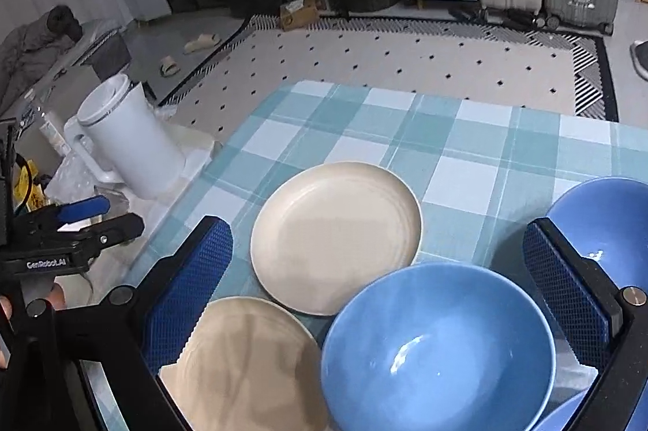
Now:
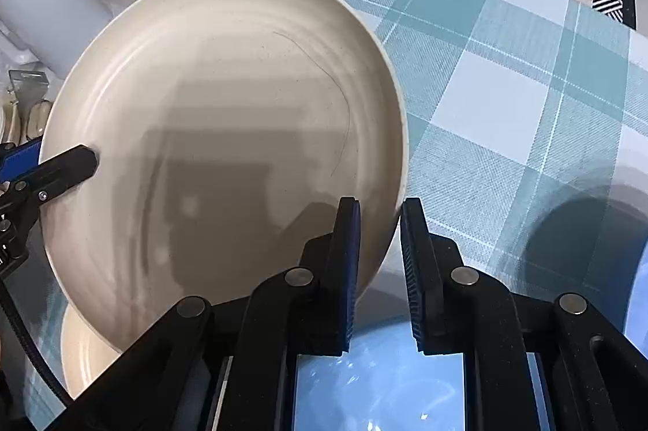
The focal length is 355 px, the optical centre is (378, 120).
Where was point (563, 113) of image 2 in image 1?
[509, 180]
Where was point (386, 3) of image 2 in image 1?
[390, 136]
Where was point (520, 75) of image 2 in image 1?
[478, 164]
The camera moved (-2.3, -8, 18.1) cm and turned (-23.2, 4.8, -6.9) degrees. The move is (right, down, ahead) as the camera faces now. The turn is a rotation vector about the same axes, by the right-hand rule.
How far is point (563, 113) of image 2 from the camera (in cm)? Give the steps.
Match in image 1: (509, 180)
Lens distortion: too large to triangulate
Depth ≈ 27.7 cm
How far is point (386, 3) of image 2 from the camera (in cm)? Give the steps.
Match in image 1: (390, 136)
Lens distortion: small
Corrected for the turn = (390, 136) rotated by (23.2, -4.8, 6.9) degrees = (367, -14)
Shift in x = 367 - 386 = -19 px
Pixels from centre = 367 - 378 = -11 px
Depth = (focal length * move right - pixels from centre * move ahead) / shift = (355 * (-2.3) - (-11) * 18.1) / (-19) = (-816.5 - (-199.1)) / (-19) = -617.4 / (-19) = 32.5 cm
